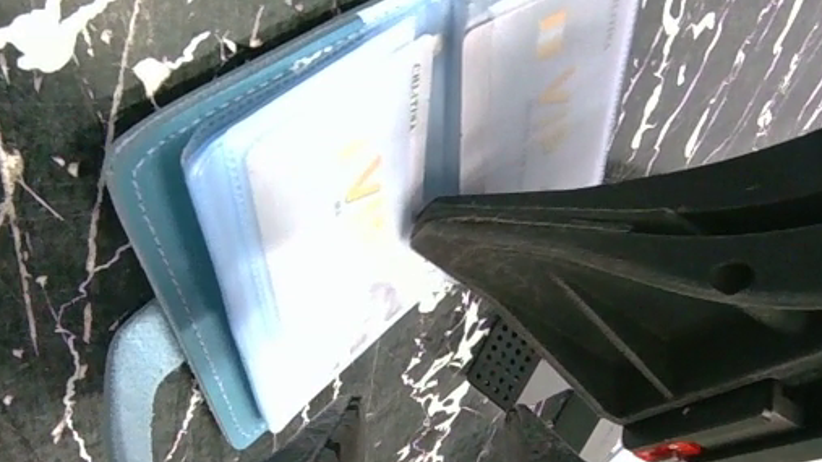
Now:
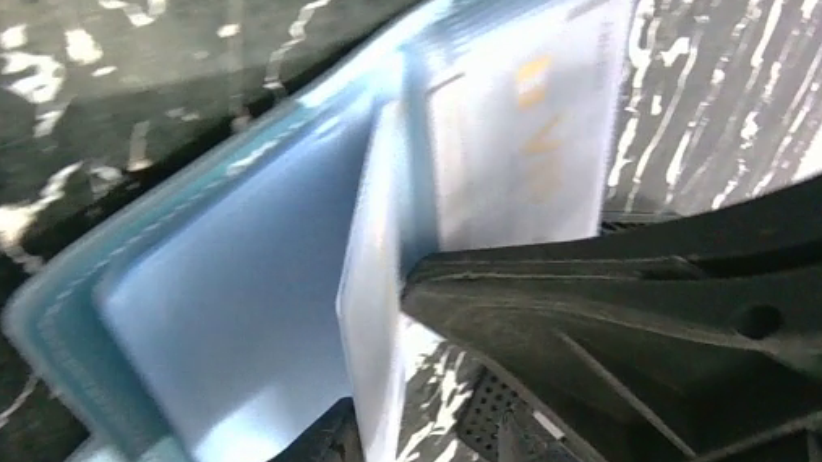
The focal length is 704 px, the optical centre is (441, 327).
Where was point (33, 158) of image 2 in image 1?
[180, 20]
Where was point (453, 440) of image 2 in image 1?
[465, 380]
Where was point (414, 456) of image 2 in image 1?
[432, 383]
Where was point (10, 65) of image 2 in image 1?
out of view
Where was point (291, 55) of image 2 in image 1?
out of view
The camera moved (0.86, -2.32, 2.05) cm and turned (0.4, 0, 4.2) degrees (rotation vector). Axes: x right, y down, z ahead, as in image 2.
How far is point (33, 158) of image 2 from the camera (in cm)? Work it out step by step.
Match in image 1: (180, 20)
Lens distortion: small
Without the rotation = (180, 20) rotated by (-0.4, 0, -4.2) degrees = (159, 46)
Parallax in x = 159 - 33 = 126 px
Pixels from centre = 159 - 441 = -282 px
Depth = (focal length * move right - pixels from centre * move ahead) / parallax = (704 * 0.86 - (-282) * 2.05) / 126 = (605.44 - (-578.1)) / 126 = 1183.54 / 126 = 9.4 cm
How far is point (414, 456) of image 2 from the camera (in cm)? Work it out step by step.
Match in image 1: (432, 383)
Lens distortion: small
Without the rotation = (432, 383) rotated by (-0.4, 0, -4.2) degrees = (436, 388)
Parallax in y = 388 - 456 = -68 px
Pixels from centre = 388 - 327 = 61 px
Depth = (focal length * move down - pixels from centre * move ahead) / parallax = (704 * (-2.32) - 61 * 2.05) / (-68) = (-1633.28 - 125.05) / (-68) = -1758.33 / (-68) = 25.9 cm
